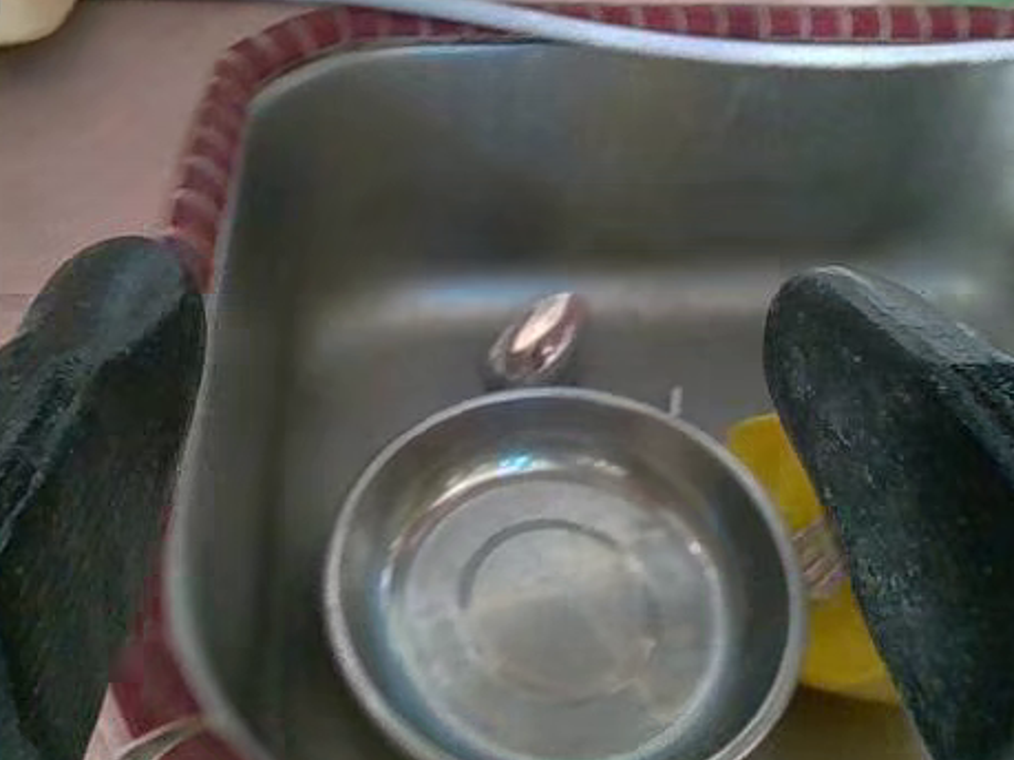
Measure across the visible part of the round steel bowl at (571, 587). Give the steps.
Physical size ≈ 16.6 cm
Edge pixels: (323, 587), (798, 587)
Apparent size = 798 − 323 = 475 px
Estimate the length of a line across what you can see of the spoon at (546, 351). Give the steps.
Physical size ≈ 3.0 cm
Edge pixels: (517, 323), (563, 368)
Apparent size = √((563 − 517)² + (368 − 323)²) = 64 px
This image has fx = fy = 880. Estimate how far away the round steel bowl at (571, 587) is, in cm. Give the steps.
Depth = focal length × physical size ÷ apparent size = 880 × 16.6 ÷ 475 = 30.8 cm
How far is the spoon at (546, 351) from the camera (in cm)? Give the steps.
Depth = focal length × physical size ÷ apparent size = 880 × 3.0 ÷ 64 = 41.2 cm
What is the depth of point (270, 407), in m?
0.350
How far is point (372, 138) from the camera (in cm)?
39.3
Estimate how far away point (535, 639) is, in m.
0.323
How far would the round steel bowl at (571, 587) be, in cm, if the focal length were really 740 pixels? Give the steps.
Depth = focal length × physical size ÷ apparent size = 740 × 16.6 ÷ 475 = 25.9 cm
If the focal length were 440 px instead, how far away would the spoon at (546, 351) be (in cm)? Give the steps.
Depth = focal length × physical size ÷ apparent size = 440 × 3.0 ÷ 64 = 20.6 cm
